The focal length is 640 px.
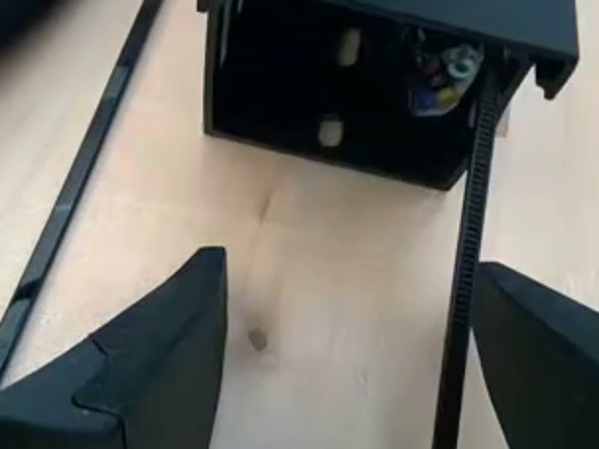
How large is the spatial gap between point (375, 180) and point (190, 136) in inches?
1.60

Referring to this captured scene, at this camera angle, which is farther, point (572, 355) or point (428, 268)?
point (428, 268)

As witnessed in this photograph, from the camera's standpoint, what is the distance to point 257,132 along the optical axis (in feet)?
0.433

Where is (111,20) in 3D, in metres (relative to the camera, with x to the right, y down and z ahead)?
(-0.044, -0.048, 0.148)

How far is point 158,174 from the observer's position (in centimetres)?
13.1

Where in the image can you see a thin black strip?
(460,296)

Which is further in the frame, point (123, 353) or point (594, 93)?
point (594, 93)

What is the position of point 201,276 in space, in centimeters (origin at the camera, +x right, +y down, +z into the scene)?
(-1.5, 0.8, 9.6)

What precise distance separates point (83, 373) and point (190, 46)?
0.325 feet

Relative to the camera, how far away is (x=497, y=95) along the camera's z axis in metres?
0.112

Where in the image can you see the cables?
(440, 75)

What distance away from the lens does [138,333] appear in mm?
76

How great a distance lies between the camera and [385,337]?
124 millimetres

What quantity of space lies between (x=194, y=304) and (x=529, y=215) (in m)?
0.085

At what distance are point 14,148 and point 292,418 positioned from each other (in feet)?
0.256

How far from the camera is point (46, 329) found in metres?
0.117

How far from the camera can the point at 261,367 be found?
0.119 metres

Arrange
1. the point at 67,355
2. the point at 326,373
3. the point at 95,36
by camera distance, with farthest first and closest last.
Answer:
the point at 95,36
the point at 326,373
the point at 67,355

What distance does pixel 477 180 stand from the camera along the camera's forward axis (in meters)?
0.117
